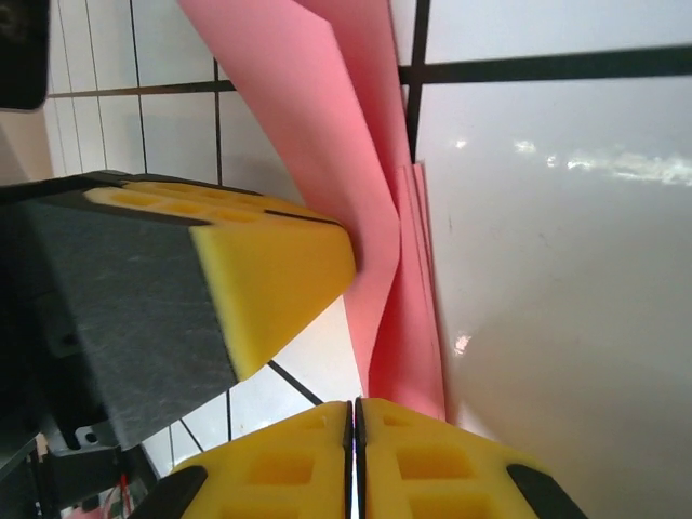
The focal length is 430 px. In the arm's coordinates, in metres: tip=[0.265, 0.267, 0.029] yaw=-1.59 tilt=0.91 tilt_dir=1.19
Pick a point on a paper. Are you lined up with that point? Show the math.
Paper: pixel (320, 89)
Where the gripper would land, going straight down: (414, 393)
Gap right in the image: about -0.027 m
Gap up in the image: about 0.075 m
Image right, in the arm's axes = (cos(yaw), sin(yaw)) = (cos(-1.59), sin(-1.59)) = (-0.019, -1.000)
Image up, in the arm's axes = (-sin(yaw), cos(yaw)) = (1.000, -0.019)
Move = gap right * image right + gap up * image up = -0.027 * (-0.019, -1.000) + 0.075 * (1.000, -0.019) = (0.076, 0.026) m
New position = tip + move = (0.265, 0.267) + (0.076, 0.026) = (0.341, 0.293) m
Distance to move = sqrt(0.076^2 + 0.026^2) = 0.080 m
Lined up (within 0.02 m)? 0.080 >= 0.02, so no
